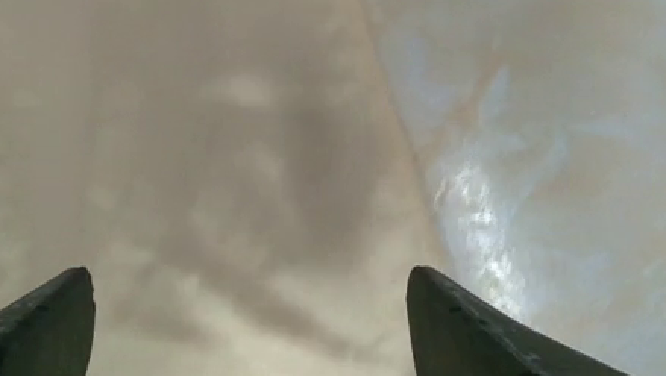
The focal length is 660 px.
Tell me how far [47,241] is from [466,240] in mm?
138

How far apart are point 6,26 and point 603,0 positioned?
18.9 centimetres

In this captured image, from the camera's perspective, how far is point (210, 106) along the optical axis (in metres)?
0.209

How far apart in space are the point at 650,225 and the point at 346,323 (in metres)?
0.100

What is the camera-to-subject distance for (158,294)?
214 millimetres

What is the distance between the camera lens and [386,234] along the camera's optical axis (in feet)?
0.702

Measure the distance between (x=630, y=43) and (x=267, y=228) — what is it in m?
0.126

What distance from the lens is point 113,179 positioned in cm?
21.0

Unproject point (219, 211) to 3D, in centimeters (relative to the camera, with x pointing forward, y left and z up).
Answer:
(21.2, 3.8, -0.8)

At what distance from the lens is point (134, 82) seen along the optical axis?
8.16 inches

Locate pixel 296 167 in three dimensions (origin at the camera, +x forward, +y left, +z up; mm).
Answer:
(211, 12, 7)

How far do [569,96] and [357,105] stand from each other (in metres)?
0.066

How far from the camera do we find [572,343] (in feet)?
0.718

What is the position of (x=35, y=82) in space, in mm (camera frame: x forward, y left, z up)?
(206, 98, 35)

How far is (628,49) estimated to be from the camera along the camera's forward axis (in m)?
0.210

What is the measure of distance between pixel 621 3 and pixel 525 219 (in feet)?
0.235

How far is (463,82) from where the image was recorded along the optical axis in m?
0.210

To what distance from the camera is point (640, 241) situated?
0.216m
